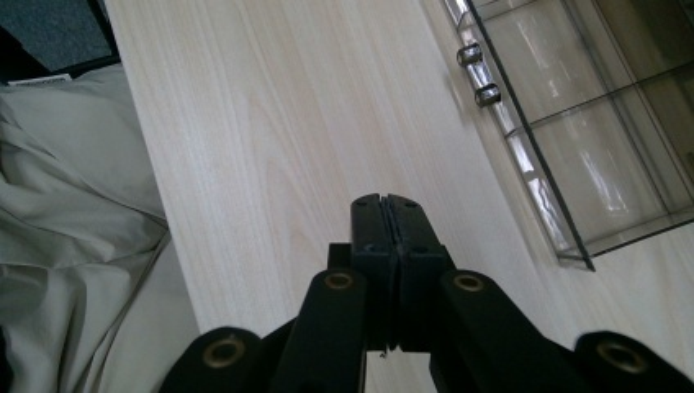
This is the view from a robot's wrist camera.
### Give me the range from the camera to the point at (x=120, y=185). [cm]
~31.2 centimeters

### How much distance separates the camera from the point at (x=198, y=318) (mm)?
~201 millimeters

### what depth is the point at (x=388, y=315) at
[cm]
~7.7 centimeters

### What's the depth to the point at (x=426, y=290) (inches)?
~2.9 inches

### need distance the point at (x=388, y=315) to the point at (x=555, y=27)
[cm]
~22.0 centimeters

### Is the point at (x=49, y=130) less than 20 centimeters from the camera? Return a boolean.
false

